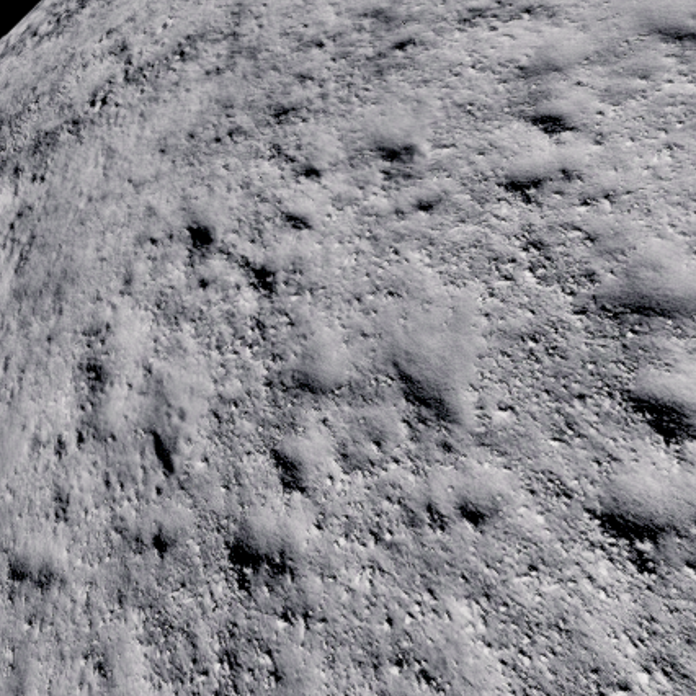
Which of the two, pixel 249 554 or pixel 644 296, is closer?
pixel 644 296

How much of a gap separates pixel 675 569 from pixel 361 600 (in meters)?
2.87

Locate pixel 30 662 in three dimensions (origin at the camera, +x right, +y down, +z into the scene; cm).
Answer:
(-418, 405, 734)

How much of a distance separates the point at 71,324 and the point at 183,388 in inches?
164

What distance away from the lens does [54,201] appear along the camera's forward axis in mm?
14353

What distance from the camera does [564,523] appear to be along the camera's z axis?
16.9 ft

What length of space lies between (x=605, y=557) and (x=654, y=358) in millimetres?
1935

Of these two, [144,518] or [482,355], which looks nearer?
[482,355]

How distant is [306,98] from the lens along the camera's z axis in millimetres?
10199

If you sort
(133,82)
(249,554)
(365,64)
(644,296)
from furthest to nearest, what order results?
(133,82), (365,64), (249,554), (644,296)

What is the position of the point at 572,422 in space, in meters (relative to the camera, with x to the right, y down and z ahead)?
(2.25, 0.71, 5.45)

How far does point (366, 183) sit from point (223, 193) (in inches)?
137

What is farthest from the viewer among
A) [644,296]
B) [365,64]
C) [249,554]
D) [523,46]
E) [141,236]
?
[141,236]

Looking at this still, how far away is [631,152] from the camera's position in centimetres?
623

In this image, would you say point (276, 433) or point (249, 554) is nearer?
point (249, 554)

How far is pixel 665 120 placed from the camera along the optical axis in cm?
618

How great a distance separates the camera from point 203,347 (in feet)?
27.8

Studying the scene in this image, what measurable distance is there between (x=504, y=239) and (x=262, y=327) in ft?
12.3

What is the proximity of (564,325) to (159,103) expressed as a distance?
13.1 m

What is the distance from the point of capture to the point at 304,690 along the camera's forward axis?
18.5ft

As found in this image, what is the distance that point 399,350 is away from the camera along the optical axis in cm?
670

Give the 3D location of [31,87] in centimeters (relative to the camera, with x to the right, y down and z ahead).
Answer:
(-1572, -1296, 2410)

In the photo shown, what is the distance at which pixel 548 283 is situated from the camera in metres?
6.12
